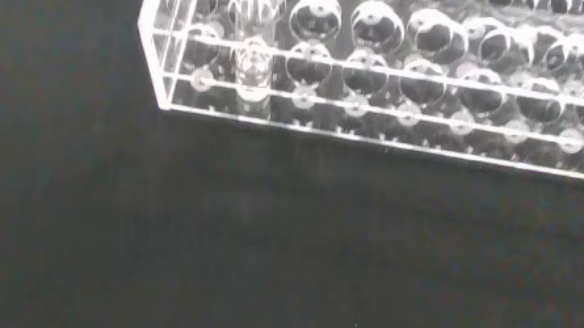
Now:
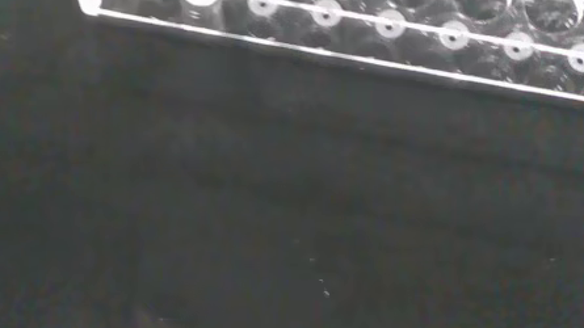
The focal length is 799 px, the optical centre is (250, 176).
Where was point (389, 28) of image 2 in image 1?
[407, 118]
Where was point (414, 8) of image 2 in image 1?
[426, 103]
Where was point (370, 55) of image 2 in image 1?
[392, 138]
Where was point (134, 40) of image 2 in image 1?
[199, 129]
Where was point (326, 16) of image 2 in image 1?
[355, 109]
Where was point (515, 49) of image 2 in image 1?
[513, 135]
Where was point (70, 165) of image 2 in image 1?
[149, 232]
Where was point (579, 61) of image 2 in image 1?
[567, 145]
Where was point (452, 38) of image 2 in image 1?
[459, 127]
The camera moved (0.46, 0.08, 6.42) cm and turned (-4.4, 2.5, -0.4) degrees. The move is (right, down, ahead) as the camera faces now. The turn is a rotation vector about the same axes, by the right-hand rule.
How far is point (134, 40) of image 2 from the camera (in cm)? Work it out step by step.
In image 1: (199, 129)
Lens distortion: small
Corrected for the turn = (199, 129) rotated by (4.4, -2.5, 0.4) degrees = (164, 66)
Disparity in x = 164 - 134 = 30 px
Pixels from centre = 164 - 250 = -86 px
Depth = (focal length * move right - pixels from centre * move ahead) / disparity = (799 * 0.46 - (-86) * 6.42) / 30 = (367.54 - (-552.12)) / 30 = 919.66 / 30 = 30.7 cm
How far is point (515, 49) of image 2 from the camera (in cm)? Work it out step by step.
In image 1: (513, 135)
Lens distortion: small
Corrected for the turn = (513, 135) rotated by (4.4, -2.5, 0.4) degrees = (477, 76)
Disparity in x = 477 - 515 = -38 px
Pixels from centre = 477 - 250 = 227 px
Depth = (focal length * move right - pixels from centre * move ahead) / disparity = (799 * 0.46 - 227 * 6.42) / (-38) = (367.54 - 1457.34) / (-38) = -1089.8 / (-38) = 28.7 cm
